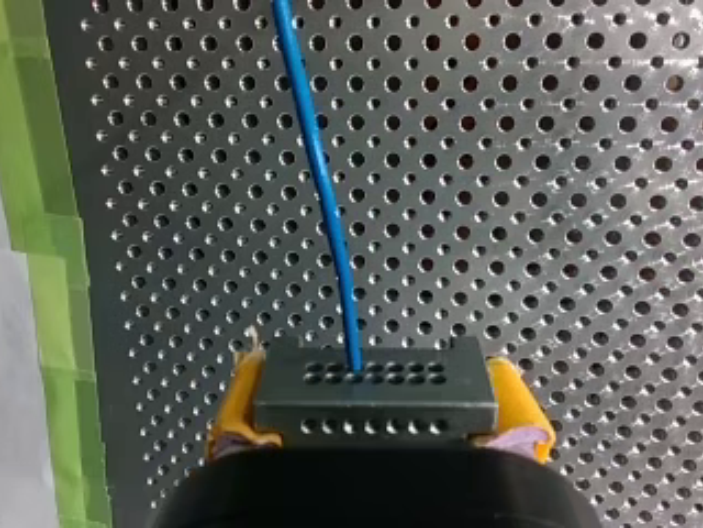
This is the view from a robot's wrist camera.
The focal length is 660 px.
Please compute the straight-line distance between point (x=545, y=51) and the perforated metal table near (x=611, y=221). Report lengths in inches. That's roughly 3.8 in.
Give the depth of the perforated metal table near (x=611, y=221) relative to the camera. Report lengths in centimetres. The camera is 35.7 cm from the perforated metal table near (x=611, y=221).
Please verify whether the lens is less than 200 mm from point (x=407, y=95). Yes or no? No.
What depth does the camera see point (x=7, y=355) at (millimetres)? About 461 mm from the camera.
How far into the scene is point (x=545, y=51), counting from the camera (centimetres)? Around 33.6 cm.
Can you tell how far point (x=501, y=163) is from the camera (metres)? 0.360 m or so.
